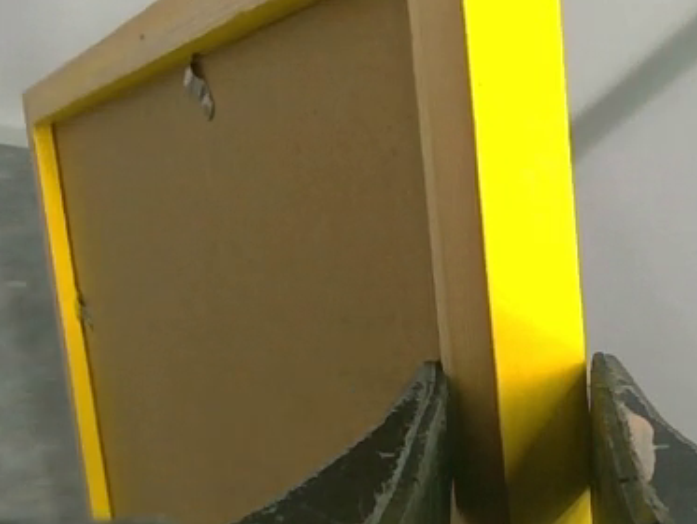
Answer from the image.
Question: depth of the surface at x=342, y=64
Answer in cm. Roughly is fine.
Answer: 17 centimetres

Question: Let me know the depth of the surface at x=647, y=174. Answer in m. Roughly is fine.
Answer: 0.88 metres

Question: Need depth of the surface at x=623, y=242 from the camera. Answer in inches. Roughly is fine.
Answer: 35 inches

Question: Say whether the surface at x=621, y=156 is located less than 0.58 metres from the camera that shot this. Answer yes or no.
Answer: no

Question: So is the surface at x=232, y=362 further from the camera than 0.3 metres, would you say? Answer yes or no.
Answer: no

